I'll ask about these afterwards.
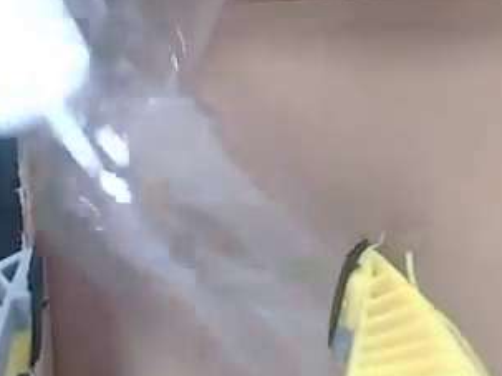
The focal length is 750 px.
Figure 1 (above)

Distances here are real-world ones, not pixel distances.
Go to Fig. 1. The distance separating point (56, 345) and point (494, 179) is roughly 5 inches.
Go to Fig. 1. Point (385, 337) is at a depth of 4 inches.
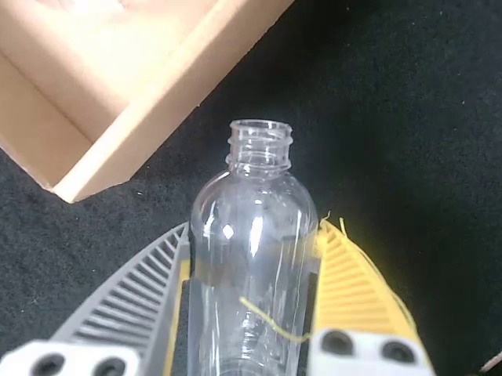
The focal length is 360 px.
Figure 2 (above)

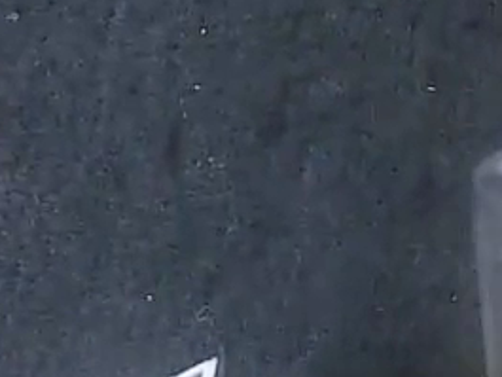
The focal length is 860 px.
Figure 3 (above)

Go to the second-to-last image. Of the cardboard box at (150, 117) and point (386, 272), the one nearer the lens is the cardboard box at (150, 117).
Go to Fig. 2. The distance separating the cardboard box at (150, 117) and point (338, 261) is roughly 3 inches.
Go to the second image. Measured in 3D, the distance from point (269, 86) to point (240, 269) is 4 inches.
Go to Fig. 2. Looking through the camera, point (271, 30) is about 6 inches away.
